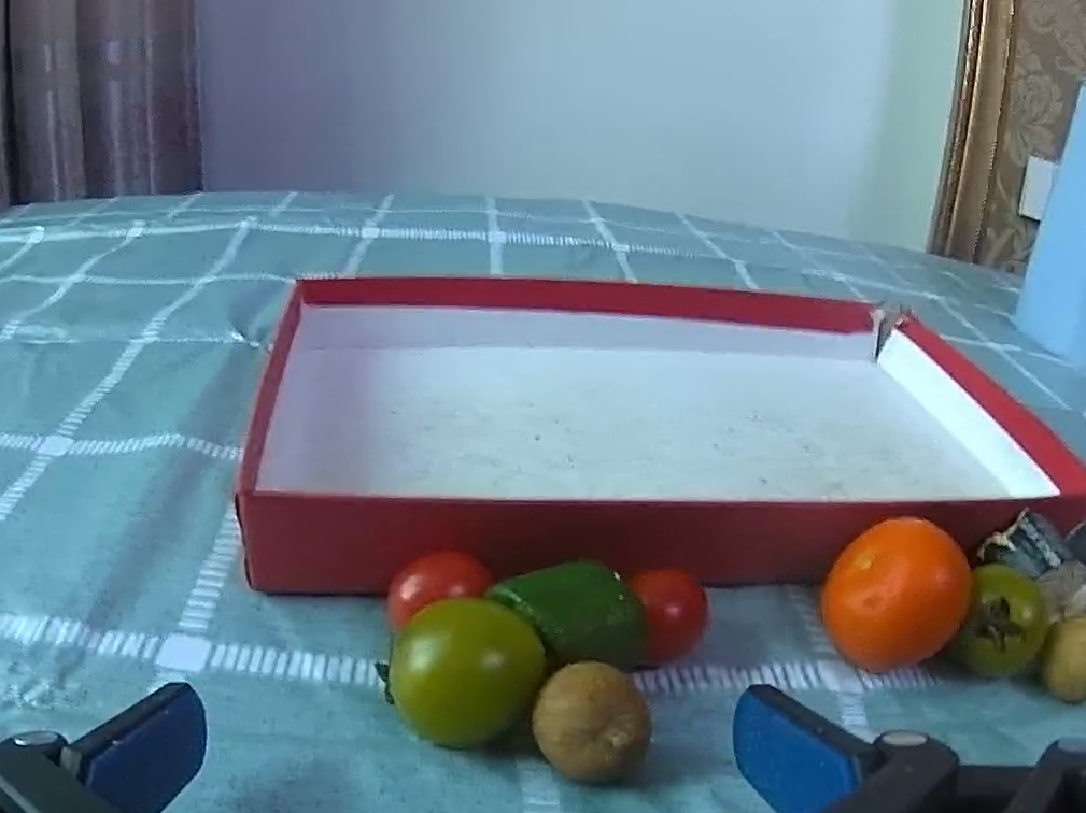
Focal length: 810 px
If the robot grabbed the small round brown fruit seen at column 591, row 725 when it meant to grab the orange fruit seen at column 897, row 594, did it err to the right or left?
Left.
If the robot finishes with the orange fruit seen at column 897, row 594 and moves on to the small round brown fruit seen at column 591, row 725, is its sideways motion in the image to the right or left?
Left.
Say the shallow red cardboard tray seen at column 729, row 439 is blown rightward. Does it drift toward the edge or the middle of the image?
The edge.
